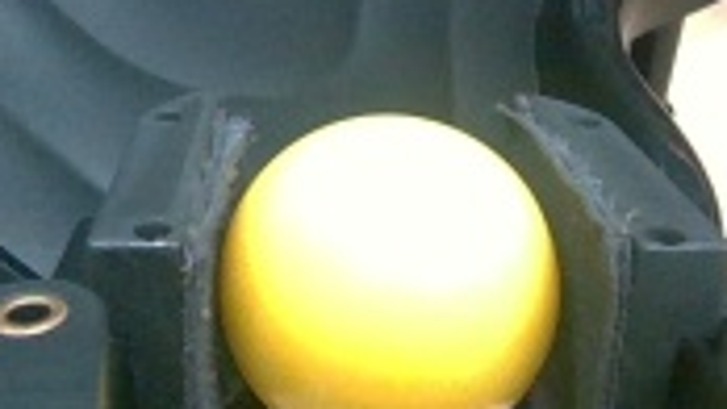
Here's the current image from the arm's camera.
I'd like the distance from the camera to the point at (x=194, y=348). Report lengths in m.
0.077 m.
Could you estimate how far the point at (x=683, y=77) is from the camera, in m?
0.381 m.
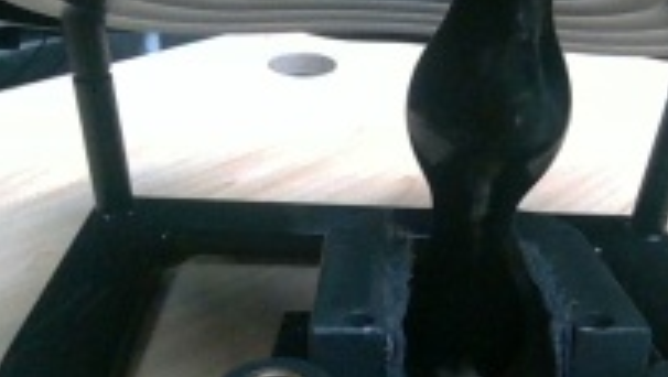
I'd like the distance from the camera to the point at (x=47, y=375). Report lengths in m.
0.247 m.
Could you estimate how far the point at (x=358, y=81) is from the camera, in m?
0.512 m.
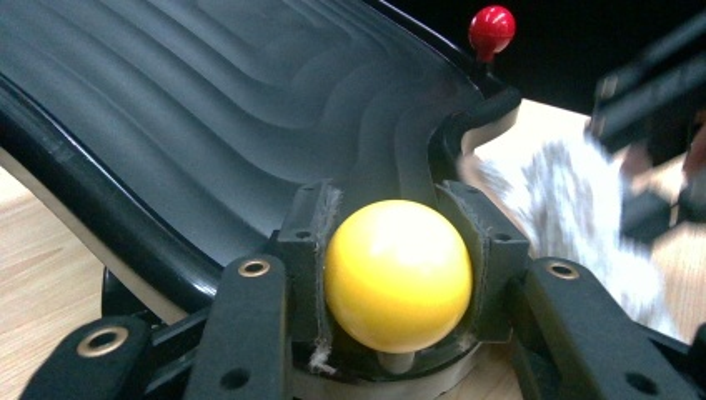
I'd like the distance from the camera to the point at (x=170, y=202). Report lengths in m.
0.128 m.
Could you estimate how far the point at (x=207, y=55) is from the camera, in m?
0.206 m.
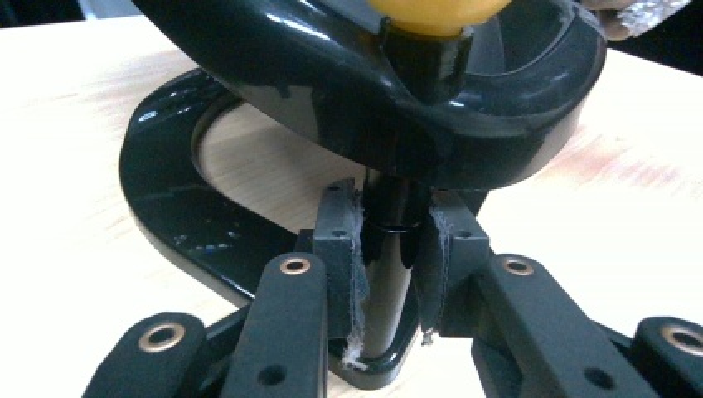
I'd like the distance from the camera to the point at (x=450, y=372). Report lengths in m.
0.136 m.
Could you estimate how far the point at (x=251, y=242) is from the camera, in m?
0.162 m.
